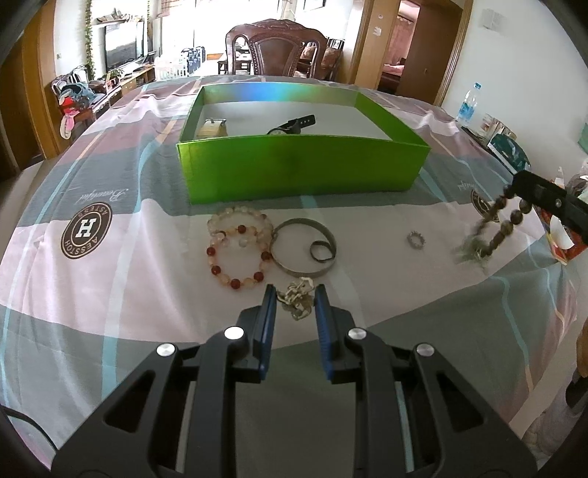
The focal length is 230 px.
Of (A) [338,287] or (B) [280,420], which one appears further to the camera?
(A) [338,287]

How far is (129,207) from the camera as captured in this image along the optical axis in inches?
7.93

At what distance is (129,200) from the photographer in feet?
0.683

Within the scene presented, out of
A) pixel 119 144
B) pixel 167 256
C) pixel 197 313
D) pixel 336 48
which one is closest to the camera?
pixel 197 313

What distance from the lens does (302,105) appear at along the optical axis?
34.4 centimetres

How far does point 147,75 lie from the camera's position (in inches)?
112.20

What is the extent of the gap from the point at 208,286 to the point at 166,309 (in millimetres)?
39

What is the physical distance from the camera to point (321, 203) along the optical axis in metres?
0.239

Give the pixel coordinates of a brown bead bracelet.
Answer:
(494,224)

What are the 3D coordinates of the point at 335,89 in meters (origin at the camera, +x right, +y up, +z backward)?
(0.073, 0.252, -0.336)

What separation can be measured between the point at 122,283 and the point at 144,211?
7.1cm

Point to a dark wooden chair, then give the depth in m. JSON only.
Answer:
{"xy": [281, 48], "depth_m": 0.751}

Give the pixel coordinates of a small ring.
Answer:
(415, 240)

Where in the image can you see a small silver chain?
[298, 298]

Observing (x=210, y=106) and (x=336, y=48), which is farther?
(x=336, y=48)

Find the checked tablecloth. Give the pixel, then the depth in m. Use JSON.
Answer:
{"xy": [110, 265], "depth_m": 0.156}

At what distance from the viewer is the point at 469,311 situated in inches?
6.73

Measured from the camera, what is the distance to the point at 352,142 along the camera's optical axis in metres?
0.198

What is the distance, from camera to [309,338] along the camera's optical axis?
148mm

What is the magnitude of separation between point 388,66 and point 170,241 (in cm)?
571.5

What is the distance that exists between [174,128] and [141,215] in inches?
8.88

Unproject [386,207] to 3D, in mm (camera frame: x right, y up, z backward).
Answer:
(108, 30, -252)

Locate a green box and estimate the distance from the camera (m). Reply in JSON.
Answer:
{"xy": [301, 169], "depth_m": 0.213}
